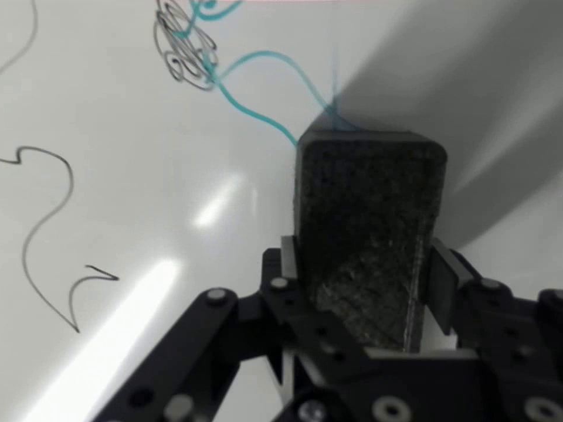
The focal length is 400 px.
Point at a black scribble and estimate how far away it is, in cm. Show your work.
Location: (184, 56)
Endpoints: (165, 62), (199, 29)
Size in pixels = √((199 − 165)² + (62 − 29)²) = 47 px
True size ≈ 1.8 cm
Distance = focal length × true size / size in pixels = 400 × 1.8 / 47 = 15.3 cm
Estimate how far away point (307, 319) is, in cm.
10.0
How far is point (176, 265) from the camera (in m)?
0.175
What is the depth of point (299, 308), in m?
0.110
